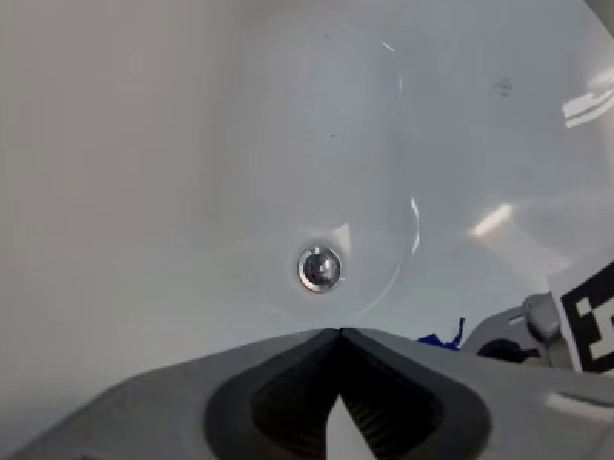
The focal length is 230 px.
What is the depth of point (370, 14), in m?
0.517
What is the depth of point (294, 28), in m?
0.450
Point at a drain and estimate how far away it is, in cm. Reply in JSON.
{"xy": [320, 268], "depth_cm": 34.6}
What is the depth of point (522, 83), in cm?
31.0
